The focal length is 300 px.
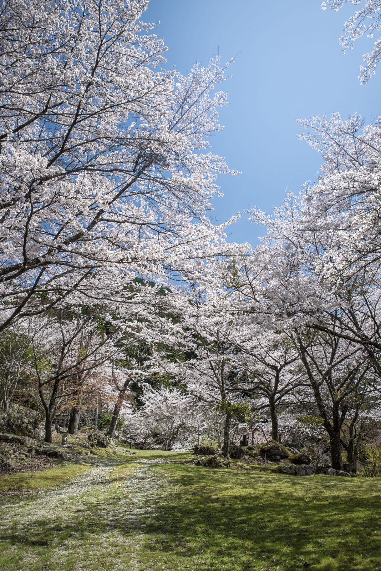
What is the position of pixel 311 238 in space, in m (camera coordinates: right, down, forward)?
(3.36, -1.31, 8.25)

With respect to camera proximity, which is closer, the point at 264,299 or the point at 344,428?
the point at 264,299

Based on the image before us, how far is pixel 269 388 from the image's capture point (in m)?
11.6

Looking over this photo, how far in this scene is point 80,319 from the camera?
12422 millimetres

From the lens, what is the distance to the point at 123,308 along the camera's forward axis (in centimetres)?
691

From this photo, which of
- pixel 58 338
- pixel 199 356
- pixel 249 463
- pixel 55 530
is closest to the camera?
pixel 55 530

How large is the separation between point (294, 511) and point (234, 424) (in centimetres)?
1066

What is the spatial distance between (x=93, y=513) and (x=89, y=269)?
4.18 meters

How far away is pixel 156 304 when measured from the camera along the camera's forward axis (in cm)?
607

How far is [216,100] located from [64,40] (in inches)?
103

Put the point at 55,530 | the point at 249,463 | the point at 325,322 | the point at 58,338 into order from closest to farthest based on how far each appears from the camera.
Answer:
the point at 55,530, the point at 325,322, the point at 249,463, the point at 58,338

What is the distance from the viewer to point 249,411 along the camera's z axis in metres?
9.12

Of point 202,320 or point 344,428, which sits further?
point 344,428

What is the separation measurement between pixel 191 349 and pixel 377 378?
24.7 feet

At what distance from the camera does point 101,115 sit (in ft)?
15.1

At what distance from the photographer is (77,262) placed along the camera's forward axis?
4.82 metres

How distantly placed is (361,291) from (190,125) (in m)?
5.38

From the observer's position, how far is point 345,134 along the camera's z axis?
6.63m

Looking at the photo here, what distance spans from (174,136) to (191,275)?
2170 millimetres

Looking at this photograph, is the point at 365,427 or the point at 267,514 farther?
the point at 365,427

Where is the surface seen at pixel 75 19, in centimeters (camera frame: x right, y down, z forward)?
(-146, -337, 378)

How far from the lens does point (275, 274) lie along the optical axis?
6906 millimetres

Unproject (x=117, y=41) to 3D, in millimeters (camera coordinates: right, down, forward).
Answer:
(-992, -3337, 4070)
